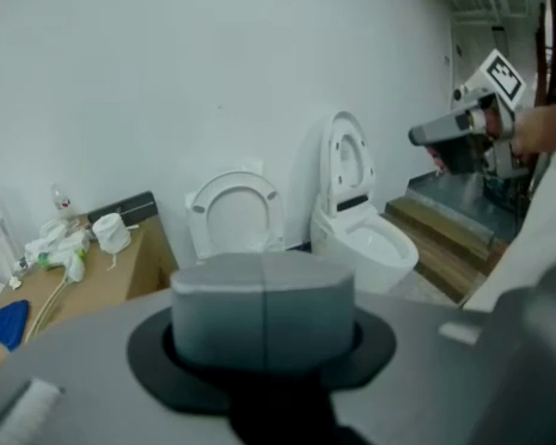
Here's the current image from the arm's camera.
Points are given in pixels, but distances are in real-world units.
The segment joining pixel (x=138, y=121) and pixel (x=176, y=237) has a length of 62.3 cm.
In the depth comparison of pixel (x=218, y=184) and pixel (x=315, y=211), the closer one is pixel (x=218, y=184).
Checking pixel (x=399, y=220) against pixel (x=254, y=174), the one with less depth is pixel (x=254, y=174).
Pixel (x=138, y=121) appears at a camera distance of 54.4 cm.
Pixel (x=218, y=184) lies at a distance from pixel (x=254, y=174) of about 13.1 cm.
